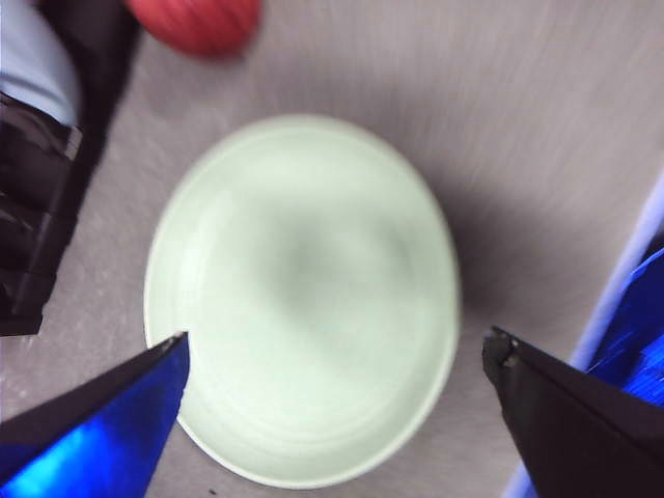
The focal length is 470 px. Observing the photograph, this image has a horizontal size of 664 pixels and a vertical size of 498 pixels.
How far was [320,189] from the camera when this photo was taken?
0.955ft

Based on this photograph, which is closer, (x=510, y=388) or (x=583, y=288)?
(x=510, y=388)

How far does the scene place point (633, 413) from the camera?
2.77 inches

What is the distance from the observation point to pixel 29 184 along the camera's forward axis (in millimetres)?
398

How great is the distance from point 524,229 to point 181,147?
24.8 cm

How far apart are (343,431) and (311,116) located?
0.642ft

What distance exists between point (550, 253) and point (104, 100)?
335 millimetres

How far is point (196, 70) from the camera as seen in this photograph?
352 millimetres

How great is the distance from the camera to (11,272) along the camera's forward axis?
0.375 m

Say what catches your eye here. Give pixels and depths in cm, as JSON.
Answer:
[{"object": "apple", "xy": [196, 24], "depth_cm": 28.0}, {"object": "plate", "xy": [302, 300], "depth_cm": 29.4}]

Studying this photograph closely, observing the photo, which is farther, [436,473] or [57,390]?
[57,390]

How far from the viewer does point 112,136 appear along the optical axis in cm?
38.1

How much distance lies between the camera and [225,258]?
31.7 centimetres

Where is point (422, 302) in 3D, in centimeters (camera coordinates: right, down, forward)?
(4.6, 2.9, 25.8)

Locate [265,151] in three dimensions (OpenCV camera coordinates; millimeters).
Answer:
(-47, -61, 295)

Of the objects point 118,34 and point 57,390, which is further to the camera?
point 57,390

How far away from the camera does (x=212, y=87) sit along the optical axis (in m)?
0.345
